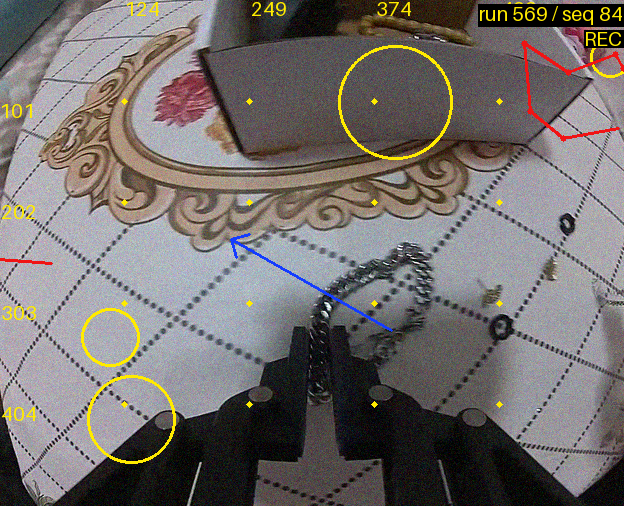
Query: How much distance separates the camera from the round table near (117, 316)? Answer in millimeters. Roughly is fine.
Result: 132 millimetres
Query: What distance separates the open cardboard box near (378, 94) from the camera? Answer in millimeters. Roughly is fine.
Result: 112 millimetres
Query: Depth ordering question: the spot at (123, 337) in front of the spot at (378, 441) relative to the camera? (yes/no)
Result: no
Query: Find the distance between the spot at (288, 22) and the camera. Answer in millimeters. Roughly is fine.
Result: 119 millimetres
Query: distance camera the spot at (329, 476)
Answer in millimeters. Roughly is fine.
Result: 115 millimetres
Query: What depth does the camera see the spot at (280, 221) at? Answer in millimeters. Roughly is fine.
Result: 141 millimetres
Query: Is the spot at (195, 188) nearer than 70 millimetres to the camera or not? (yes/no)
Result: no
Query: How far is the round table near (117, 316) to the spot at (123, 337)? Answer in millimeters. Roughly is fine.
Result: 12 millimetres
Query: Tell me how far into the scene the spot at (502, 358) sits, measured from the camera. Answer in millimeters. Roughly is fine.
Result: 125 millimetres
